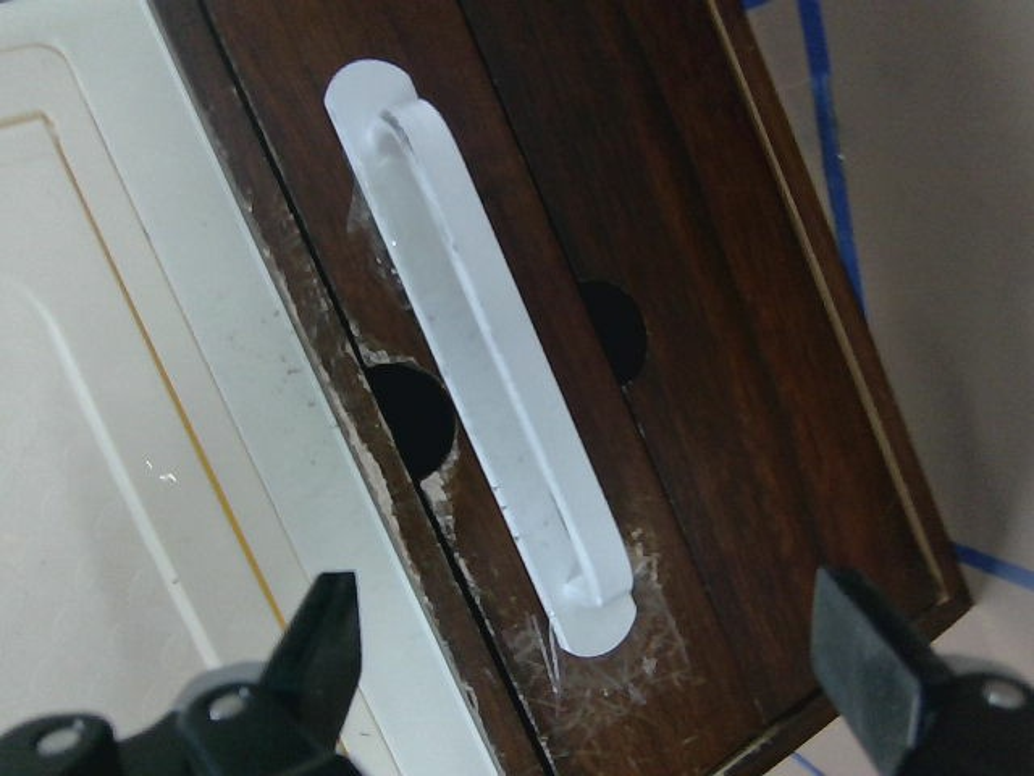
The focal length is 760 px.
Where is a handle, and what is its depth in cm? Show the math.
Pixel: (487, 438)
Endpoints: (362, 59), (614, 646)
Size in pixels = √((614 − 362)² + (646 − 59)²) = 639 px
Real size ≈ 20.8 cm
Depth = focal length × real size ÷ size in pixels = 760 × 20.8 ÷ 639 = 24.7 cm
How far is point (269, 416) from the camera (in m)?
0.23
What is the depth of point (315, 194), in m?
0.23
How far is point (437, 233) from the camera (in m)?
0.24
